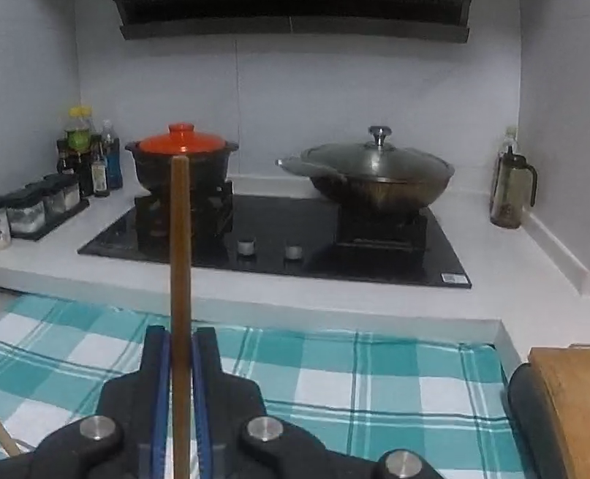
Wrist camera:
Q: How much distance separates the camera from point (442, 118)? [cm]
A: approx. 111.7 cm
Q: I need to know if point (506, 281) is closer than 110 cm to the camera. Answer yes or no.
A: yes
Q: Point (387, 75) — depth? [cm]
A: approx. 109.0 cm
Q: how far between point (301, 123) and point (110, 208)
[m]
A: approx. 0.542 m
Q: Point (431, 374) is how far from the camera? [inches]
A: approx. 24.7 in
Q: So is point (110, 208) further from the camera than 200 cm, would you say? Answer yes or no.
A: no
